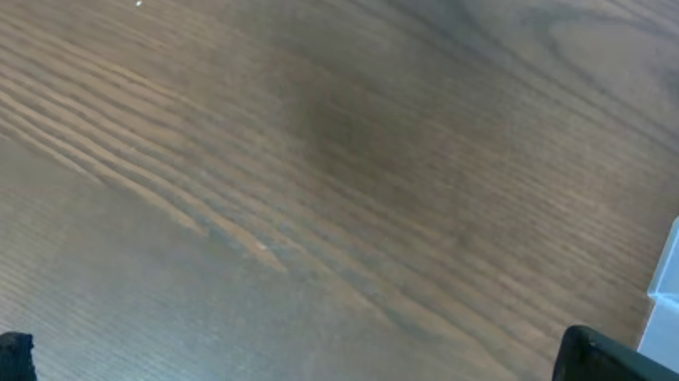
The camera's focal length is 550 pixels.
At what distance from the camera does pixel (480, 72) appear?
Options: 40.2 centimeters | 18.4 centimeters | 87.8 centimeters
40.2 centimeters
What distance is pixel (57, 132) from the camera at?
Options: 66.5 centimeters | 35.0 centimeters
35.0 centimeters
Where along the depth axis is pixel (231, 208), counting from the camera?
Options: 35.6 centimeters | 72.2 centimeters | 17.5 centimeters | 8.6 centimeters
35.6 centimeters
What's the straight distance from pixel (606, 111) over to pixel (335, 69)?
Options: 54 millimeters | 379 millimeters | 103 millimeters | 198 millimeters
198 millimeters
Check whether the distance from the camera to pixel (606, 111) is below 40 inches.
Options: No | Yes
Yes
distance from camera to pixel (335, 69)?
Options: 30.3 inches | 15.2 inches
15.2 inches
